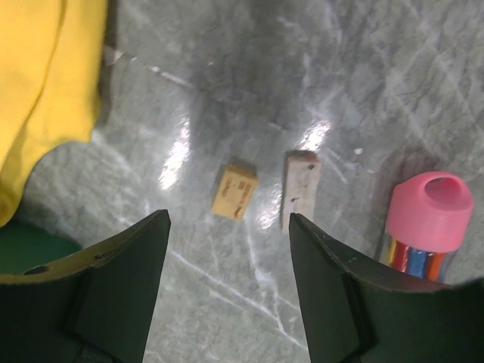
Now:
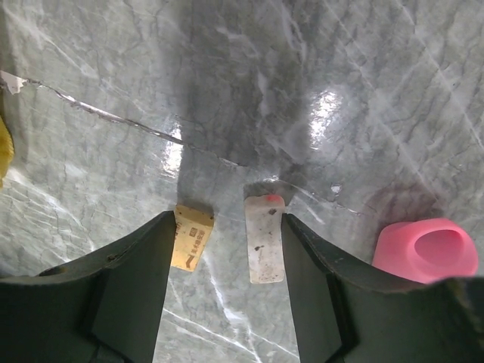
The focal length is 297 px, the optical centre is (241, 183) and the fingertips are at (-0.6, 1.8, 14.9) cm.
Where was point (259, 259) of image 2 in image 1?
[293, 210]
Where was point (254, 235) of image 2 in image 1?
[292, 187]
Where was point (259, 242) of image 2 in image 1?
[296, 194]
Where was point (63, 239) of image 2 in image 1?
[122, 197]
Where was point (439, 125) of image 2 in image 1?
[438, 98]
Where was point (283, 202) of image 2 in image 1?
[318, 160]
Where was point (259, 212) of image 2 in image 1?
[301, 166]
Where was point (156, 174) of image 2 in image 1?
[214, 135]
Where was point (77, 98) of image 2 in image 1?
[160, 69]
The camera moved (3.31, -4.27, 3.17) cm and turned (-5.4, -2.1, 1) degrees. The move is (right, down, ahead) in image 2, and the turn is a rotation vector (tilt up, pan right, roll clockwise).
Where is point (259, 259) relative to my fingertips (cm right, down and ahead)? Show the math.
In image 1: (293, 210)
Lens distortion: small
Without the rotation = (293, 210) rotated by (5.4, 2.1, -1) degrees = (304, 181)
Disparity in y = 181 - 259 = -78 px
Pixels from centre = 181 - 183 = -2 px
Depth = (focal length × move down - pixels from centre × move ahead) / disparity = (297 × (-4.27) - (-2) × 3.17) / (-78) = (-1268.19 - (-6.34)) / (-78) = -1261.85 / (-78) = 16.2 cm
Right of the camera = (x - centre x) × depth / focal length = (259 - 241) × 16.2 / 297 = 1.0 cm
Down from the camera = (y - centre y) × depth / focal length = (259 - 183) × 16.2 / 297 = 4.1 cm
From the fingertips = (right, down, depth) - fingertips = (1.0, 4.1, 16.2) - (-0.6, 1.8, 14.9) = (1.6, 2.3, 1.3) cm
If I closed now, would that point be between the fingertips? no
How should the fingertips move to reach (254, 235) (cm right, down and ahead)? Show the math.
In image 1: (292, 187)
Lens distortion: small
Without the rotation = (292, 187) rotated by (5.4, 2.1, -1) degrees = (303, 158)
Disparity in y = 158 - 235 = -77 px
Pixels from centre = 158 - 183 = -25 px
Depth = (focal length × move down - pixels from centre × move ahead) / disparity = (297 × (-4.27) - (-25) × 3.17) / (-77) = (-1268.19 - (-79.25)) / (-77) = -1188.94 / (-77) = 15.4 cm
Right of the camera = (x - centre x) × depth / focal length = (254 - 241) × 15.4 / 297 = 0.7 cm
Down from the camera = (y - centre y) × depth / focal length = (235 - 183) × 15.4 / 297 = 2.7 cm
From the fingertips = (right, down, depth) - fingertips = (0.7, 2.7, 15.4) - (-0.6, 1.8, 14.9) = (1.3, 0.9, 0.5) cm
If I closed now, would that point be between the fingertips? maybe
